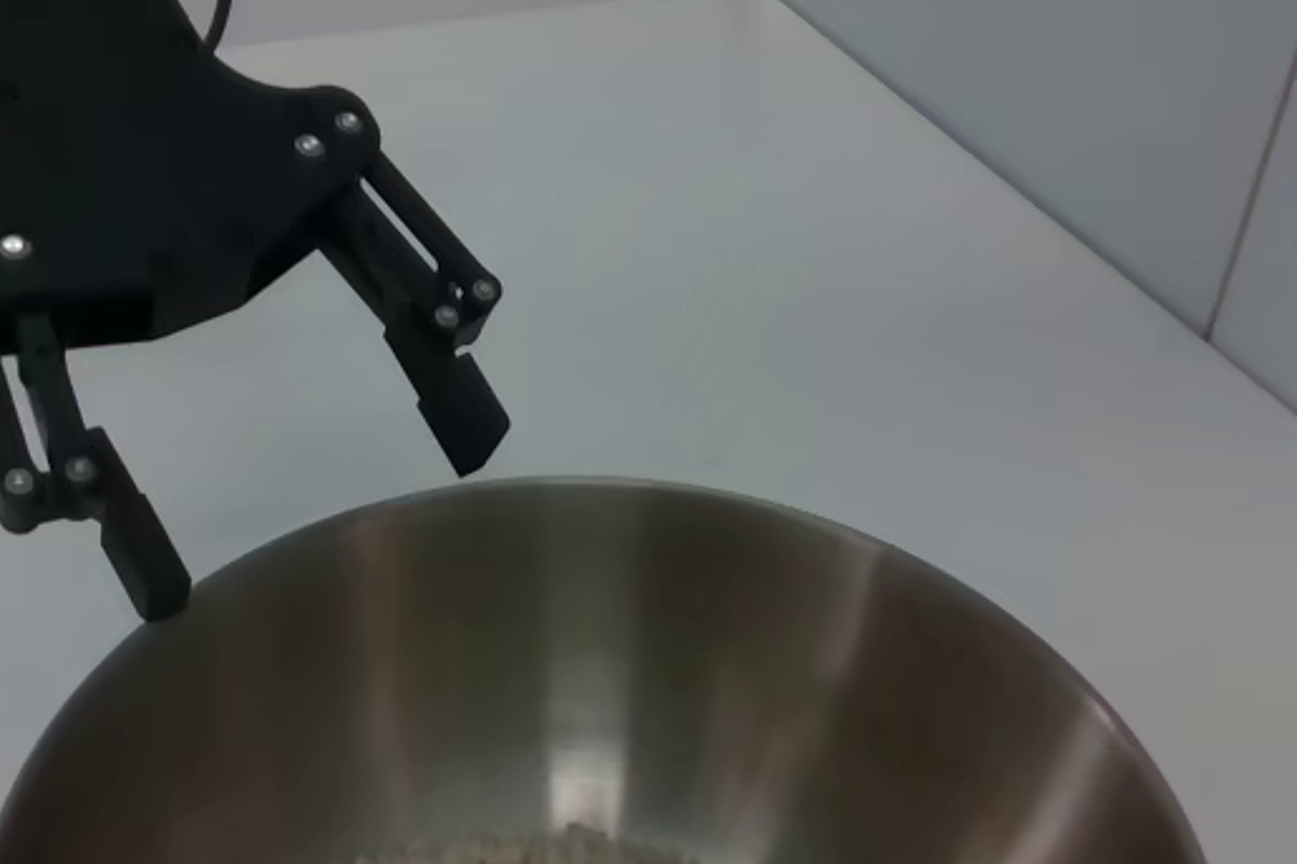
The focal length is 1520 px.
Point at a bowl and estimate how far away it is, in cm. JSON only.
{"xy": [724, 681], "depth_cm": 38.4}
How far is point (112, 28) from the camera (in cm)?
29.2
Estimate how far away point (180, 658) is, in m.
0.349
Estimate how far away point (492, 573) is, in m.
0.391
